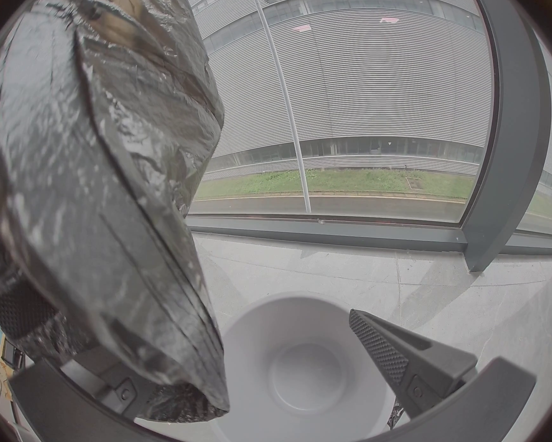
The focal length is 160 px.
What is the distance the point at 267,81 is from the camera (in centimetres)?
35.0

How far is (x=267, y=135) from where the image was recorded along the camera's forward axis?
0.464 meters

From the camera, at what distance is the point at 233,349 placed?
20.2 cm

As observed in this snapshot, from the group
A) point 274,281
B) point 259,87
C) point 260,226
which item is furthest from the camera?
point 260,226

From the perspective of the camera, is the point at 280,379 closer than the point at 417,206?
Yes

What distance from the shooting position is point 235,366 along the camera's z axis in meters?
0.201

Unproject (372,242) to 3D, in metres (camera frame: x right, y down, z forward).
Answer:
(0.304, 0.066, 0.478)

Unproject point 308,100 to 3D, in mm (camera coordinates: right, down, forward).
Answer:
(85, -306, 366)

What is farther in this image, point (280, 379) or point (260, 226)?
point (260, 226)

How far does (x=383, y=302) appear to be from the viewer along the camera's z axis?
360 mm

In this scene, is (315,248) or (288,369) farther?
(315,248)

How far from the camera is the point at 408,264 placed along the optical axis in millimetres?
410

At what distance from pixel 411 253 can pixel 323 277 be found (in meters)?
0.299

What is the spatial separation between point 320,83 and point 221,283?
25.89 inches

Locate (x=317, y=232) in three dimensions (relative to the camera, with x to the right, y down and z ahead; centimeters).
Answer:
(13.9, 3.9, 53.8)

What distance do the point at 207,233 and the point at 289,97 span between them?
25.56 inches

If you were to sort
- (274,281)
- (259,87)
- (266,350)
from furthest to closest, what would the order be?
(274,281) > (259,87) > (266,350)

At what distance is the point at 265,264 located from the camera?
1.796ft

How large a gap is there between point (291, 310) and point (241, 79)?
0.541 metres

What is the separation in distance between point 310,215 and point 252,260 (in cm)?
26.3

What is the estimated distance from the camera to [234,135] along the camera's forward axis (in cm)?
47.8

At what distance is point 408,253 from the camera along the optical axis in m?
0.435

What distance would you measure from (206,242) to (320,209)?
1.672 feet
